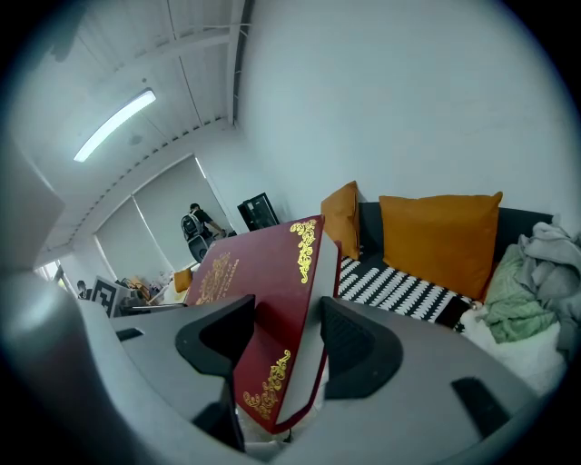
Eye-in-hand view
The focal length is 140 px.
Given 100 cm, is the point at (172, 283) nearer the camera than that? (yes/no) No.
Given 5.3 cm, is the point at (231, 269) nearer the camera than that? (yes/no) No.
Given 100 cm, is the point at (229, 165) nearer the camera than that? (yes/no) No.
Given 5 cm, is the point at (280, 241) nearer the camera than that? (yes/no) No.
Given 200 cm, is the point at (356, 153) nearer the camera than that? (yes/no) Yes.
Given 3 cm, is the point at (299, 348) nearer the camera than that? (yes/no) No.
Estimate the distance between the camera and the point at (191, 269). 226.7 cm.
